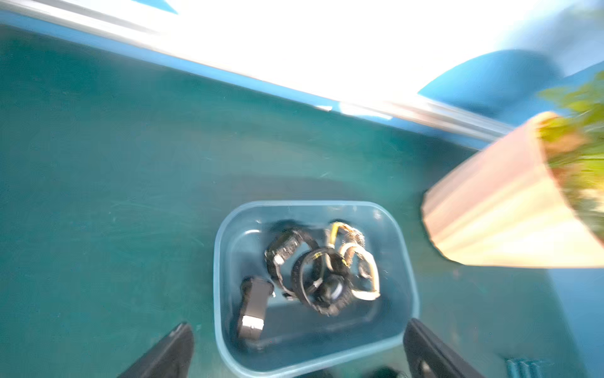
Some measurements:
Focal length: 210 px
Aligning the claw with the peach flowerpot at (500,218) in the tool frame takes 26.2 cm to the right and 5.8 cm down.
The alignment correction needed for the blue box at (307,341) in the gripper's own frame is 1.0 cm to the right and 17.6 cm down.
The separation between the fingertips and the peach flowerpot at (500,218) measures 31.8 cm.
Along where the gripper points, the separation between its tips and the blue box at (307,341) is 9.4 cm.
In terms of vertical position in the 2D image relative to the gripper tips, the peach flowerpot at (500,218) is further up.
